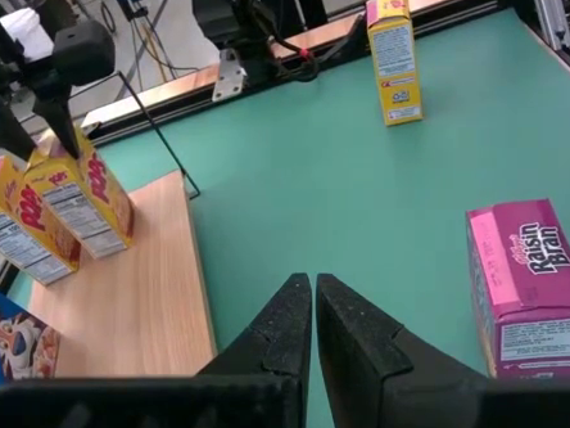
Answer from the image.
> How far into the scene is the spot at pixel [275, 282], counting from the camera? No need to be exact.
0.39 m
> How far into the scene is the spot at pixel [461, 302], counting from the camera? No need to be exact.
0.32 m
> How far into the scene is the spot at pixel [91, 13], counting from the camera? No need to be exact.
4.37 m
> How far into the scene is the spot at pixel [14, 196], counting from the camera? No need to be exact.
0.40 m
> How far into the scene is the spot at pixel [104, 330], counting from the camera? No need to be exact.
0.37 m
> How far into the scene is the spot at pixel [188, 338], counting from the camera? No need to be exact.
0.33 m
> Give me the depth of the spot at pixel [25, 135]. No need to be exact.
0.36 m
> Could you tell me how far apart the spot at pixel [91, 13] and the spot at pixel [104, 330] really are? No need to be exact.
4.96 m
